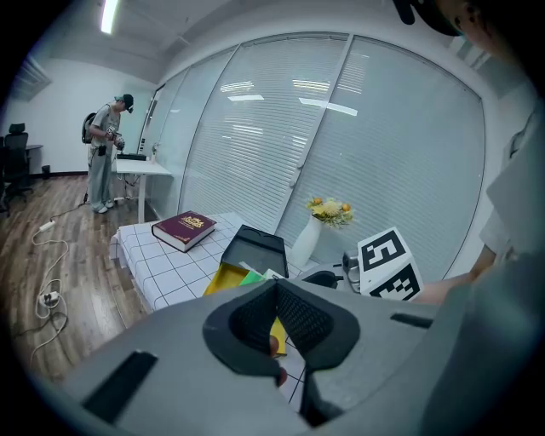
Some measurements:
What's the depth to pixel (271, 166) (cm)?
~73.1 cm
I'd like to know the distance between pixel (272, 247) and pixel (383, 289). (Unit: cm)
~41.6 cm
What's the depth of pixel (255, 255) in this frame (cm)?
~43.0 cm
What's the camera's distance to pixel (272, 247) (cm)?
~49.2 cm
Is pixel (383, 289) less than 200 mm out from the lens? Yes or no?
Yes
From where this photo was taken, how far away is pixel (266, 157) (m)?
~0.739 m
